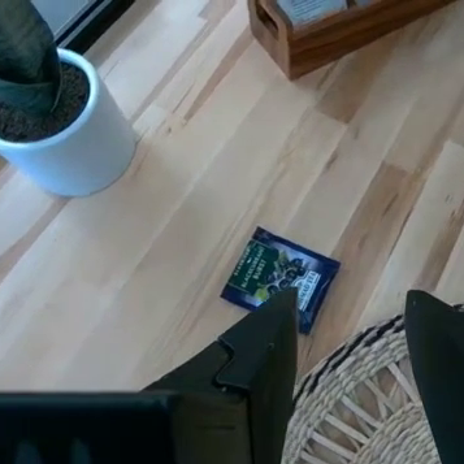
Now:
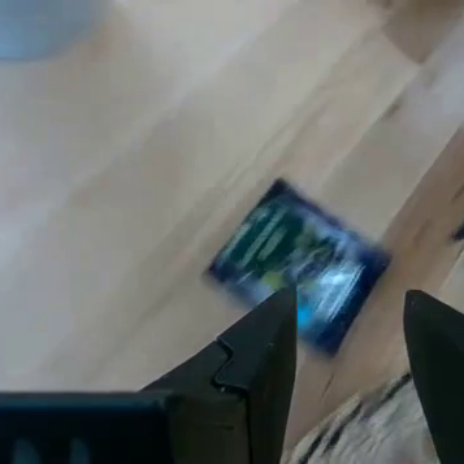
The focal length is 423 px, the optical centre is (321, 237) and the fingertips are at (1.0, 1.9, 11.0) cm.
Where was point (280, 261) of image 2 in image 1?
[265, 281]
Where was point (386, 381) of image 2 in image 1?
[344, 345]
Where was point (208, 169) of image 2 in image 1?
[213, 233]
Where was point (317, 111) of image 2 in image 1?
[279, 175]
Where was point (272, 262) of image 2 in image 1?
[260, 282]
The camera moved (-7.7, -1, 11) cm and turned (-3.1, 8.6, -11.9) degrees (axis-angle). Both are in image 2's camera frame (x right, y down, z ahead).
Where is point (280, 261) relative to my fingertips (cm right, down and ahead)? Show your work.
Match in image 1: (265, 281)
Lens distortion: small
Without the rotation = (265, 281) rotated by (3.1, -8.6, 11.9) degrees = (194, 240)
Shift in x = 194 − 280 = -86 px
Pixels from centre = 194 − 321 = -127 px
Depth = (focal length × move right − pixels from centre × move ahead) / shift = (423 × (-7.7) − (-127) × 11) / (-86) = (-3257.1 − (-1397)) / (-86) = -1860.1 / (-86) = 21.6 cm
Right of the camera = (x − centre x) × depth / focal length = (280 − 321) × 21.6 / 423 = -2.1 cm
Down from the camera = (y − centre y) × depth / focal length = (261 − 237) × 21.6 / 423 = 1.2 cm
From the fingertips = (right, down, depth) − fingertips = (-2.1, 1.2, 21.6) − (1.0, 1.9, 11.0) = (-3.1, -0.7, 10.6) cm
Is that point where the fingertips would close? no
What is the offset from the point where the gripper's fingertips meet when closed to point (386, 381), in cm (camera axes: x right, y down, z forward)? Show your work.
Match in image 1: (344, 345)
Lens distortion: small
Without the rotation = (344, 345) rotated by (3.1, -8.6, 11.9) degrees = (261, 318)
Shift in x = 261 − 386 = -125 px
Pixels from centre = 261 − 321 = -60 px
Depth = (focal length × move right − pixels from centre × move ahead) / shift = (423 × (-7.7) − (-60) × 11) / (-125) = (-3257.1 − (-660)) / (-125) = -2597.1 / (-125) = 20.8 cm
Right of the camera = (x − centre x) × depth / focal length = (386 − 321) × 20.8 / 423 = 3.2 cm
Down from the camera = (y − centre y) × depth / focal length = (381 − 237) × 20.8 / 423 = 7.1 cm
From the fingertips = (right, down, depth) − fingertips = (3.2, 7.1, 20.8) − (1.0, 1.9, 11.0) = (2.2, 5.2, 9.8) cm
Is that point where the fingertips would close? no
